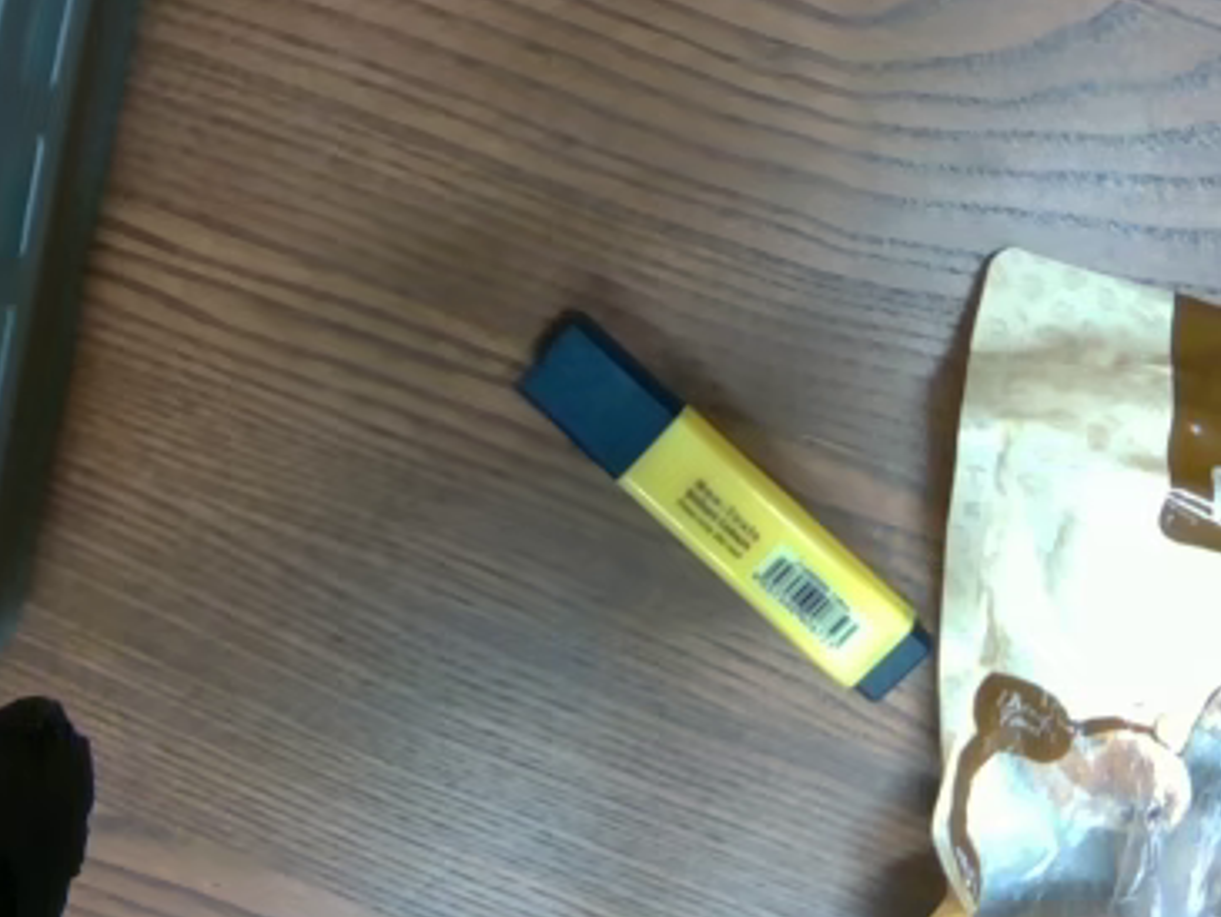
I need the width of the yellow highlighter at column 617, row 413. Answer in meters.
Around 0.024 m, I'd say.
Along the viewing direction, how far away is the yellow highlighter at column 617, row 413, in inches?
It's about 9.9 in away.
